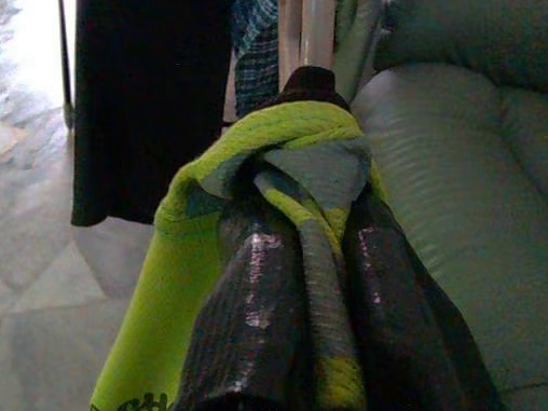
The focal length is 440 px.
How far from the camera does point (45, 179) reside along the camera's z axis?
42.97 inches

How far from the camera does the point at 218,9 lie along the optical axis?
0.695 meters

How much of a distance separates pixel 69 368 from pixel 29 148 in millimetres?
634

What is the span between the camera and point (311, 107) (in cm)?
7.8

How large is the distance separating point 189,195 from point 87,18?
1.749 ft

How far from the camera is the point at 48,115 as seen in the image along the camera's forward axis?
1261mm

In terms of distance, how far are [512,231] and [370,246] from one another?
22.62 inches

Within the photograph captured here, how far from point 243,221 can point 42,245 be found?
1028 mm

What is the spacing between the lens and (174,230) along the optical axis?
0.328 ft

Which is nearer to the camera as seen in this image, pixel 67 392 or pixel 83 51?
pixel 83 51

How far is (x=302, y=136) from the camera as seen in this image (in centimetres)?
7.4

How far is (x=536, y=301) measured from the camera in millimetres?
501

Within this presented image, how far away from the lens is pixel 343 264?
68 mm

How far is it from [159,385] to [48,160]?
115.8cm

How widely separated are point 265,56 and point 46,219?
0.715m

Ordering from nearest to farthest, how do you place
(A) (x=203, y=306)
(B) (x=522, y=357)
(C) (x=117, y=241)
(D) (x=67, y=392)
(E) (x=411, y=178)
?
(A) (x=203, y=306)
(B) (x=522, y=357)
(E) (x=411, y=178)
(D) (x=67, y=392)
(C) (x=117, y=241)

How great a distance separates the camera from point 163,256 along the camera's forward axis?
0.107 meters

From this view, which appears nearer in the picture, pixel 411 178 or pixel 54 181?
pixel 411 178

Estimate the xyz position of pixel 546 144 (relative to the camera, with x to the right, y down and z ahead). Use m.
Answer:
(0.495, -0.112, 0.781)

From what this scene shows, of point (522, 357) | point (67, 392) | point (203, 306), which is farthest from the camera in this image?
point (67, 392)

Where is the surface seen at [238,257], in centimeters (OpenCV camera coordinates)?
(-0.5, 0.7, 6.4)

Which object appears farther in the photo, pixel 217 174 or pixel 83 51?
pixel 83 51

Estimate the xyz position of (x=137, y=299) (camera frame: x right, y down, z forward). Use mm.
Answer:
(-37, 25, 119)
